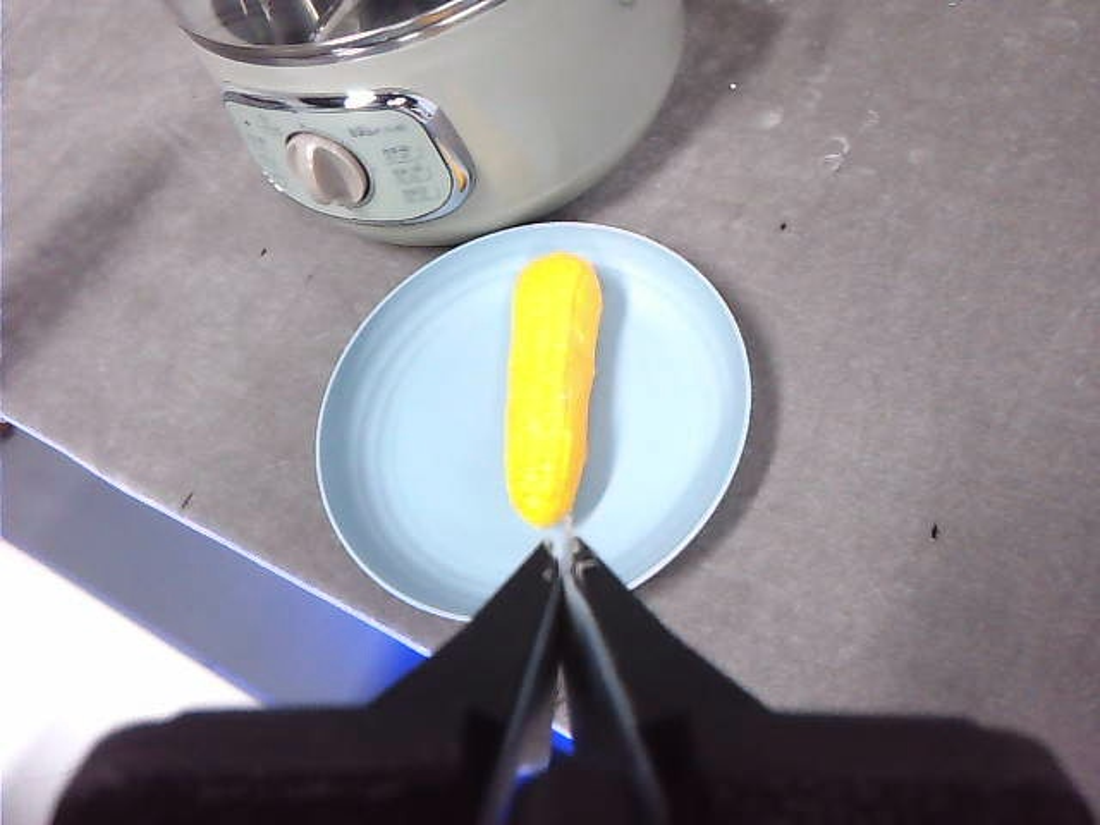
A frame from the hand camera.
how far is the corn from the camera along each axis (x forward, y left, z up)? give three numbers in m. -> (0.355, 0.004, 0.051)
